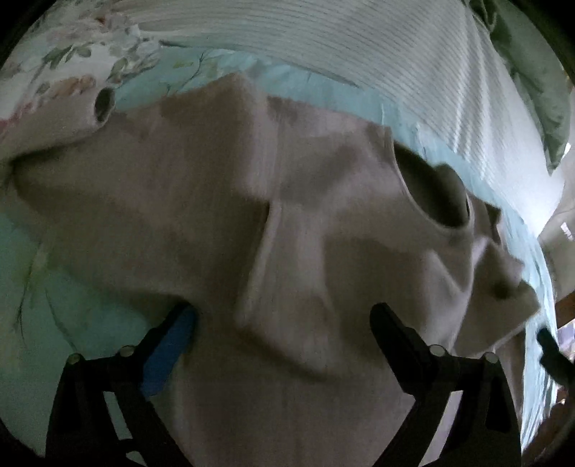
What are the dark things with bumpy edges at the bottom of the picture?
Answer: Gripper fingers
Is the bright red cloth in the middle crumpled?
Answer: The cloth in the middle is crumpled, but it is grey-brown, not bright red.
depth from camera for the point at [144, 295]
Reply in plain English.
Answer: Maybe 100mm.
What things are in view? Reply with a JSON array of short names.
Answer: ["crumpled grey-brown cloth", "pale teal fabric", "patterned fabric", "black gripper fingers"]
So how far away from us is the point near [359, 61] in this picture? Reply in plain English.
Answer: Approximately 231mm.
